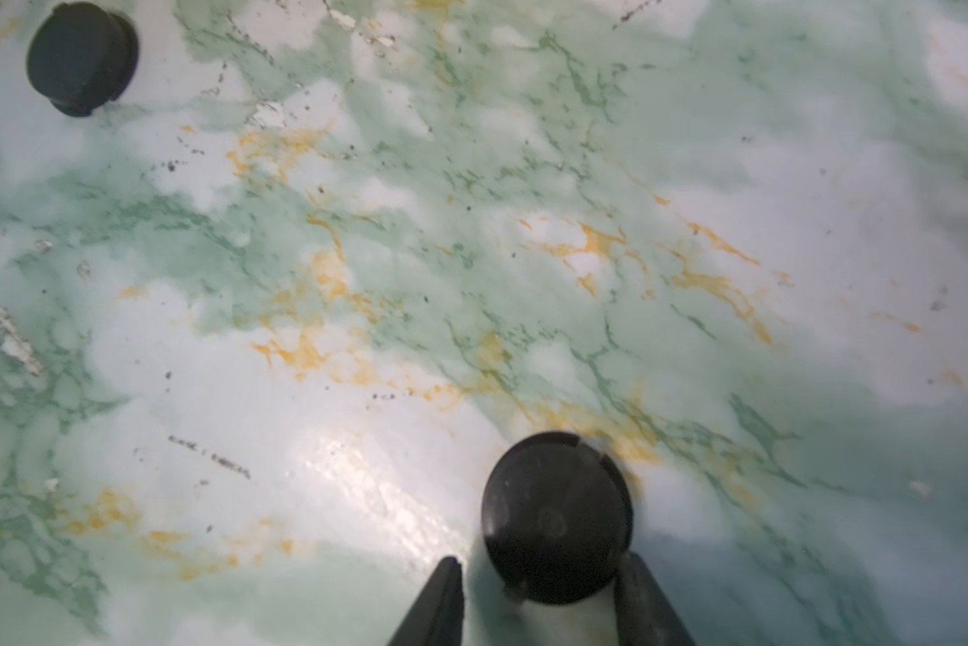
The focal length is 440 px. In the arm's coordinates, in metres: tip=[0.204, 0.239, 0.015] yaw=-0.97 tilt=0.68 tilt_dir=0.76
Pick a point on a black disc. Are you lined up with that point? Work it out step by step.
Black disc: at (557, 507)
Spot straight below the gripper: (529, 581)
Gap right in the picture ≈ 0.007 m
Gap up in the picture ≈ 0.015 m
Picture right, in the arm's axes = (cos(yaw), sin(yaw)) = (cos(-0.97), sin(-0.97)) = (0.565, -0.825)
Picture up, in the arm's axes = (-sin(yaw), cos(yaw)) = (0.825, 0.565)
Move = gap right × picture right + gap up × picture up = 0.007 × (0.565, -0.825) + 0.015 × (0.825, 0.565) = (0.016, 0.003) m
Target = tip + move = (0.204, 0.239) + (0.016, 0.003) = (0.220, 0.242) m
Length of the move = √(0.016² + 0.003²) = 0.016 m
Lined up (within 0.02 m)? 0.016 < 0.02, so yes
